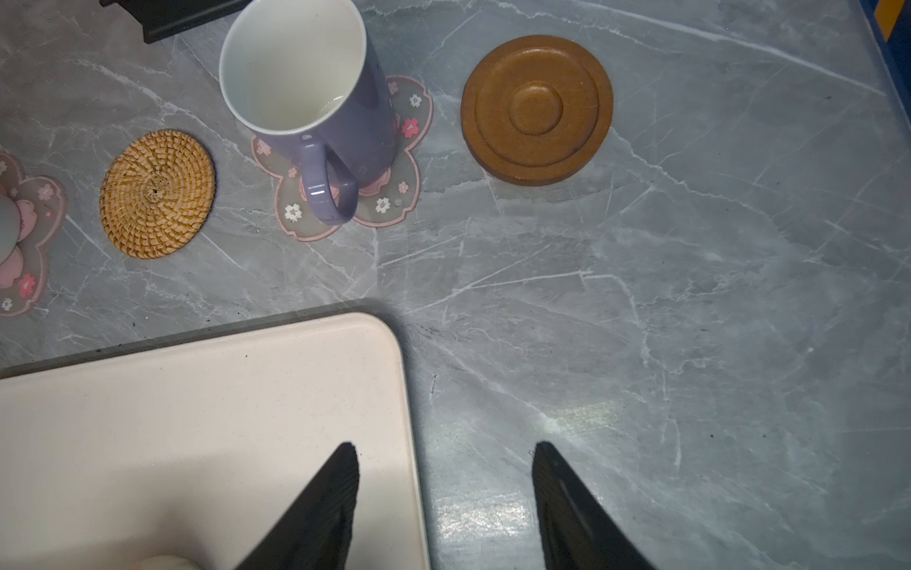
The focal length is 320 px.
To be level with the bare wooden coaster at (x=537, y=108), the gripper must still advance 21cm.
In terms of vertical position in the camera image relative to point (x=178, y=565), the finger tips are further up.
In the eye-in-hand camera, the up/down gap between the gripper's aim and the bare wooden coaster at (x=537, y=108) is 8cm up.
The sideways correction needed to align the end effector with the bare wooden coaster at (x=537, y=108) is 7cm to the right.
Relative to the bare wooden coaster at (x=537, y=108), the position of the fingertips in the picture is lower.
